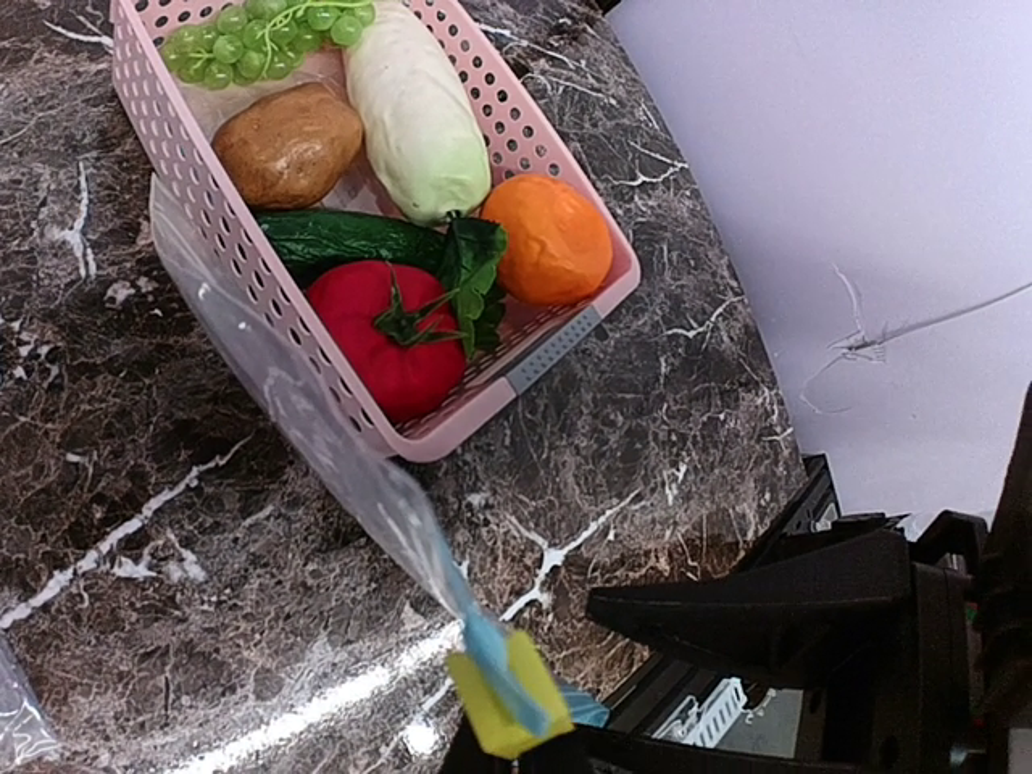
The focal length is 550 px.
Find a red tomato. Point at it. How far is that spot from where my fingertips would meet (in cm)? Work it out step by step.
Where the fingertips would meet: pixel (515, 681), depth ≈ 9.2 cm
Red tomato: pixel (407, 374), depth ≈ 23.5 cm
Ahead = object depth - fingertip depth = 23.5 - 9.2 = 14.3 cm
Right of the fingertips ≈ -4.3 cm
Down from the fingertips ≈ -6.0 cm
Straight-line distance = sqrt(ahead^2 + right^2 + down^2) = sqrt(14.3^2 + (-4.3)^2 + (-6.0)^2) = 16.1 cm
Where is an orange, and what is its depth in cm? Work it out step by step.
Position in the image: (557, 262)
Edge pixels: (529, 174), (568, 304)
Size in the image = sqrt((568 - 529)^2 + (304 - 174)^2) = 136 px
Physical size ≈ 7.4 cm
Depth = focal length * physical size / size in the image = 550 * 7.4 / 136 = 29.9 cm
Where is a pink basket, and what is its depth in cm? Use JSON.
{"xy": [524, 144], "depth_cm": 33.0}
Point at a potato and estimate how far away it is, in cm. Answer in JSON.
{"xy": [284, 149], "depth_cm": 23.7}
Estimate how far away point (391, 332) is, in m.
0.231
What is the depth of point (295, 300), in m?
0.194
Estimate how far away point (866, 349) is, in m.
0.574
